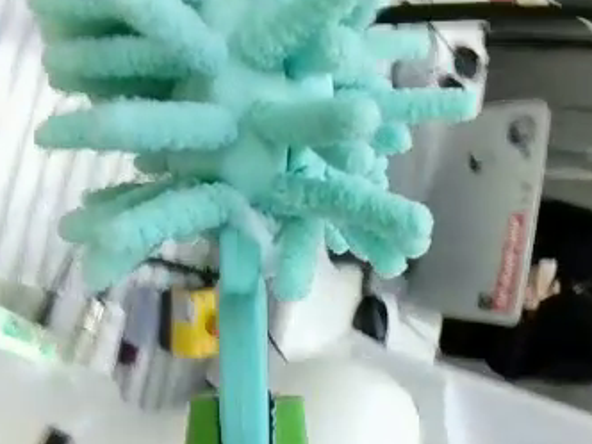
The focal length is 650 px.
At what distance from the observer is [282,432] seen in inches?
5.06

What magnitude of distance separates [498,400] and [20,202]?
48.5cm

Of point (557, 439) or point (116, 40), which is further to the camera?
point (557, 439)

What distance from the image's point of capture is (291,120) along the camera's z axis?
11.8cm

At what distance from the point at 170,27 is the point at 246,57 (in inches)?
0.64

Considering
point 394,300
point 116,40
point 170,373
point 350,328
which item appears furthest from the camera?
point 394,300

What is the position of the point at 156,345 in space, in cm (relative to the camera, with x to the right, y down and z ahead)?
(-15.7, 13.8, 70.8)

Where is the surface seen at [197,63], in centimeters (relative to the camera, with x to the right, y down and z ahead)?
(-1.8, -3.0, 11.9)

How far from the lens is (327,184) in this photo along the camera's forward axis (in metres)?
0.124

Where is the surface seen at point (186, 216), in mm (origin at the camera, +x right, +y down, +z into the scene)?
(-20, -1, 115)

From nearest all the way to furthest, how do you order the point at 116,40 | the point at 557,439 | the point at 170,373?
the point at 116,40 < the point at 557,439 < the point at 170,373

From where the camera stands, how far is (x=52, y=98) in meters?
0.569

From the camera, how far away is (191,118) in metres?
0.117

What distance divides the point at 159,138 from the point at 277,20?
32 mm

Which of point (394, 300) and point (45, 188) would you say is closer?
point (45, 188)

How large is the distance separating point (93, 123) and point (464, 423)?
590 millimetres

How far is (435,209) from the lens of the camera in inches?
41.17

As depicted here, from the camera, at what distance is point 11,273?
0.543 metres

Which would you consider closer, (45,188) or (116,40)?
(116,40)

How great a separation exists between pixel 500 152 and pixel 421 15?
53.4 centimetres

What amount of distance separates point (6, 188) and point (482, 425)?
50.6 cm

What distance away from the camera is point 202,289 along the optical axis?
0.731 m

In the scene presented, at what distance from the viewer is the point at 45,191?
571 mm
